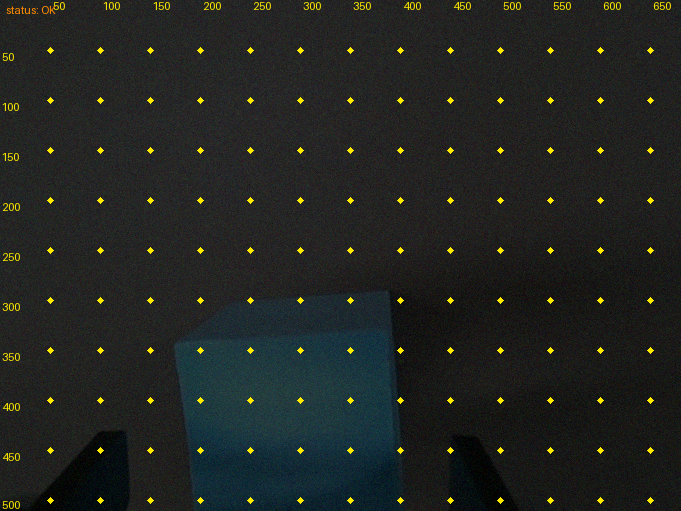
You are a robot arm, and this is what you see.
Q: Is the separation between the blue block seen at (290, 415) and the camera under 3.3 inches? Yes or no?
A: no
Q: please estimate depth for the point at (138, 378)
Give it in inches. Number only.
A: 8.7
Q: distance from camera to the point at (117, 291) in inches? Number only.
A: 8.6
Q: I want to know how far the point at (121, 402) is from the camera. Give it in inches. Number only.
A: 8.7
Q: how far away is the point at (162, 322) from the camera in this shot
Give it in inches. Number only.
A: 8.6
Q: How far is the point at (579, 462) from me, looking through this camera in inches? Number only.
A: 8.2
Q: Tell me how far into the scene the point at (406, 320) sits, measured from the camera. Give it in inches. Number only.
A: 8.2
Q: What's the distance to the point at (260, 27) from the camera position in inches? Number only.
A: 8.0
